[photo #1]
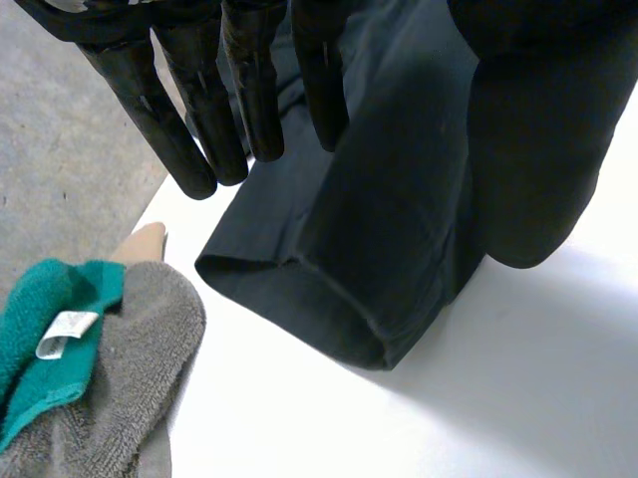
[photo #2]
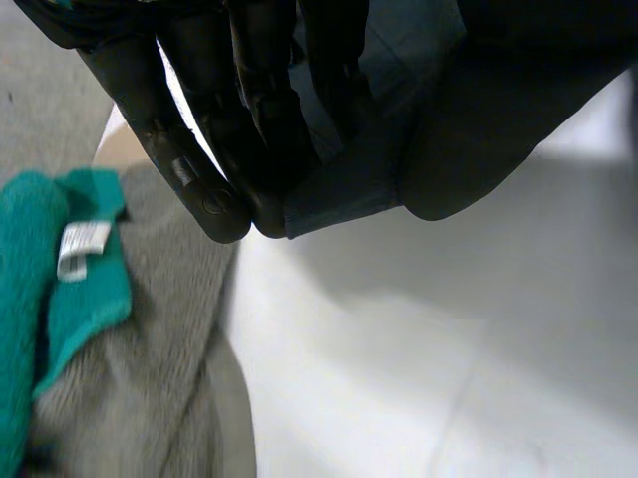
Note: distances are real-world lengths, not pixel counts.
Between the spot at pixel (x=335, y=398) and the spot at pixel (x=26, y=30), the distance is 0.528 metres.
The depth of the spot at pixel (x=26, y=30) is 0.438 metres.
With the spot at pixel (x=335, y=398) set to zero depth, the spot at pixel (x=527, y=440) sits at -0.045 metres.
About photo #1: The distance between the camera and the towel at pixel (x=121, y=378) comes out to 0.248 metres.
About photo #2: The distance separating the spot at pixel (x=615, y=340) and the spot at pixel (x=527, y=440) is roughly 0.042 metres.
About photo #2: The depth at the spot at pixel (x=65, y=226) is 0.250 metres.
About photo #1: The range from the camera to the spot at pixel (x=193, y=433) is 0.224 metres.
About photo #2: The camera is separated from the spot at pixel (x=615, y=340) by 0.120 metres.
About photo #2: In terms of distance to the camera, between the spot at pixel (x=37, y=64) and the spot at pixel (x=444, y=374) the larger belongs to the spot at pixel (x=37, y=64).
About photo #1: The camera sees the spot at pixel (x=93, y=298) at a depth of 0.353 metres.
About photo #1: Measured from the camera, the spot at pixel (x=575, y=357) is 0.130 metres away.
